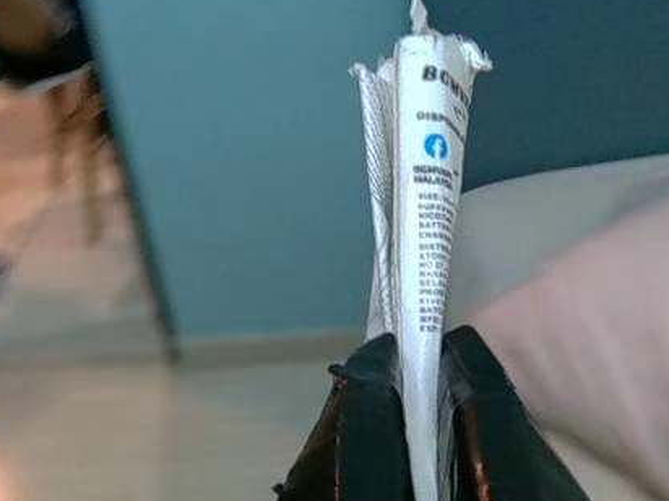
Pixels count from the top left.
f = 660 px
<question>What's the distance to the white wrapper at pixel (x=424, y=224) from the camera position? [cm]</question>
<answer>10.7</answer>
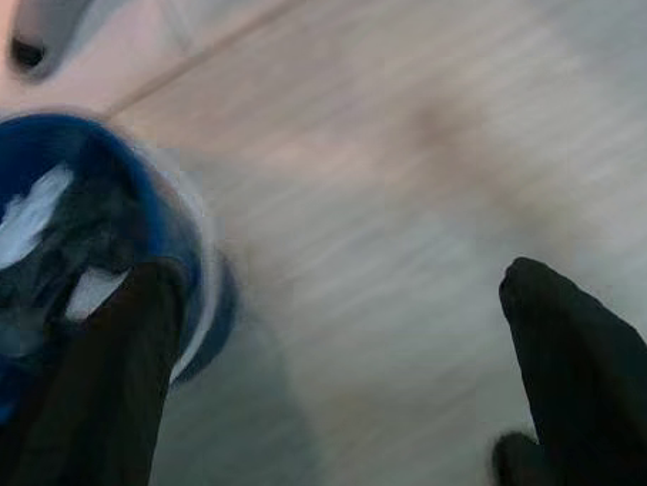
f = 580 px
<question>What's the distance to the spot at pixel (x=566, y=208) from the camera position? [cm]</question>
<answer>67.8</answer>
